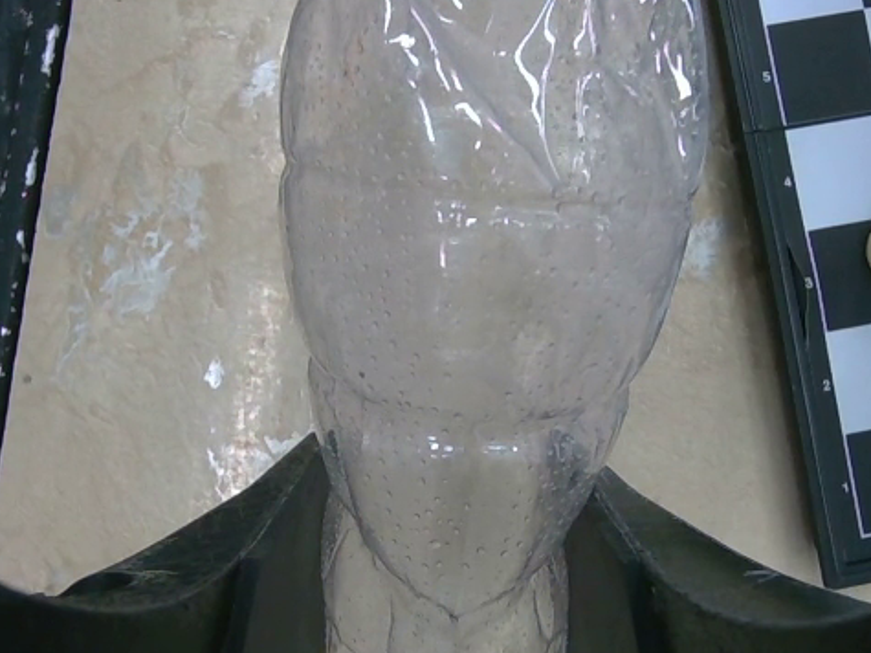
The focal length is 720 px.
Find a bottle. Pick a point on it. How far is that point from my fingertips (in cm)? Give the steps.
Where the fingertips would meet: pixel (444, 448), depth ~ 14.9 cm
Bottle: pixel (492, 186), depth ~ 7.7 cm
Forward = object depth - fingertip depth = 7.7 - 14.9 = -7.2 cm
Right of the fingertips ~ 0.6 cm
Down from the fingertips ~ -3.7 cm
Total distance = sqrt(forward**2 + right**2 + down**2) = sqrt((-7.2)**2 + 0.6**2 + (-3.7)**2) = 8.1 cm
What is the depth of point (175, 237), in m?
0.258
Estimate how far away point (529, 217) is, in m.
0.077
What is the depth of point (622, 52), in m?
0.077
